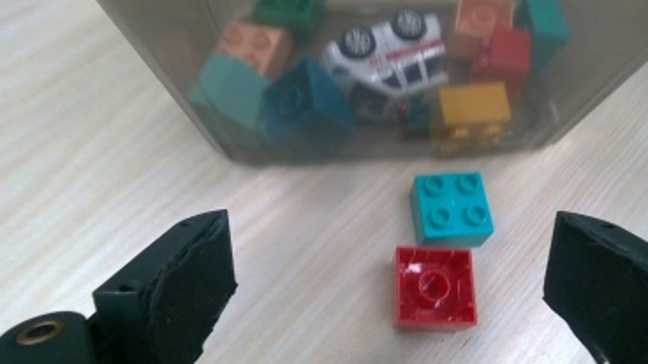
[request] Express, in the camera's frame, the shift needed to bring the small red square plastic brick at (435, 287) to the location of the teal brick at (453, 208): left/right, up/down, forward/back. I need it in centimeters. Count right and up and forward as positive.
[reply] (+1, +3, +1)
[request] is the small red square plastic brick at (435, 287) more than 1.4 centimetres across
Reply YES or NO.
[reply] YES.
